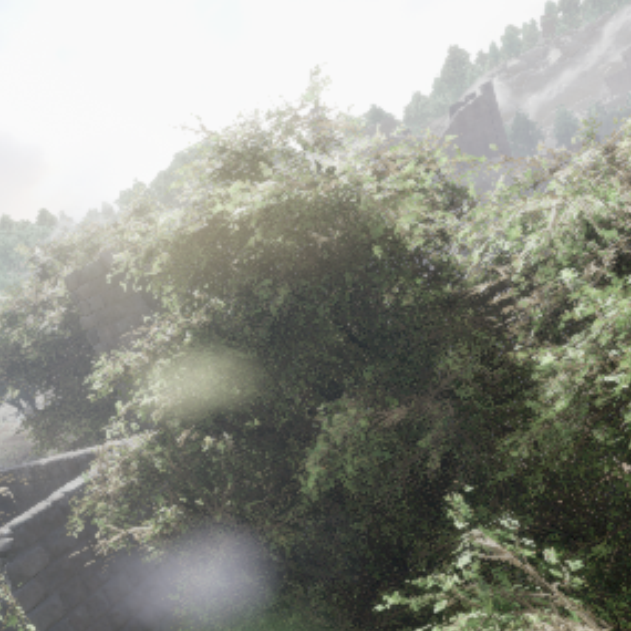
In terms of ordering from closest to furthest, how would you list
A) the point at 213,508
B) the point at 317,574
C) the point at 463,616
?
1. the point at 463,616
2. the point at 213,508
3. the point at 317,574

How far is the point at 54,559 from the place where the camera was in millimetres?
9985

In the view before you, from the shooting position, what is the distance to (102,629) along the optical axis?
33.9 ft

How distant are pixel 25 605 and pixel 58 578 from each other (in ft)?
2.45

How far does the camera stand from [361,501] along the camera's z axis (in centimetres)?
643

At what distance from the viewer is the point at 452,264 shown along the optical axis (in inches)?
298

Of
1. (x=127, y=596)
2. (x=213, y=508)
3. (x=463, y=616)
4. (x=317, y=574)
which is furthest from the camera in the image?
(x=127, y=596)

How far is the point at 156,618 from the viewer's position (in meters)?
11.3

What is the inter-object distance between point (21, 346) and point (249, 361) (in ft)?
60.5

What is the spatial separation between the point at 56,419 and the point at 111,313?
5.29 meters

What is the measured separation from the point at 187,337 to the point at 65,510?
4.90 m

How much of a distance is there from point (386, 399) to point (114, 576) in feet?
25.1

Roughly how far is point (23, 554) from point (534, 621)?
929 centimetres

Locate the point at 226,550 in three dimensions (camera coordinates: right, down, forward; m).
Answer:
(-0.71, 1.90, 5.53)

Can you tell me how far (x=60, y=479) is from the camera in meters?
14.1

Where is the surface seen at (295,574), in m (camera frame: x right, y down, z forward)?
(-0.18, 2.66, 7.04)

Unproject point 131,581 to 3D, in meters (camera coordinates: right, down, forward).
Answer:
(-3.07, 4.46, 11.13)

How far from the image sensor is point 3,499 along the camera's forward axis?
15.3m

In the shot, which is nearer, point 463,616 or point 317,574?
point 463,616

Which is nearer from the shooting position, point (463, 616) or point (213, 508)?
point (463, 616)

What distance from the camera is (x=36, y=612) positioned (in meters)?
9.38

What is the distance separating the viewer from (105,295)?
1907 centimetres
